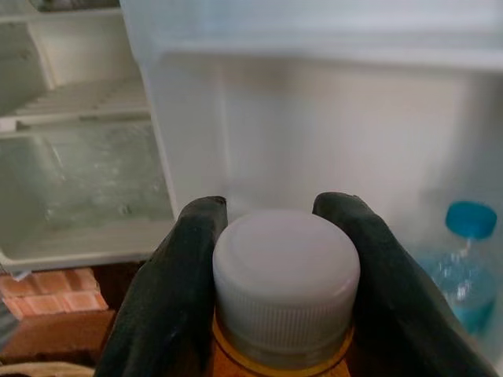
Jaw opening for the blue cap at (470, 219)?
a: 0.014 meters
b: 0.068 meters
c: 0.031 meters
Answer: c
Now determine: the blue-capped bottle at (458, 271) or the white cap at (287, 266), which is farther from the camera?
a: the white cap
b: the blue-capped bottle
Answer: b
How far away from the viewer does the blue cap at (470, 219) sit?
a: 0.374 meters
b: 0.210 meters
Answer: b
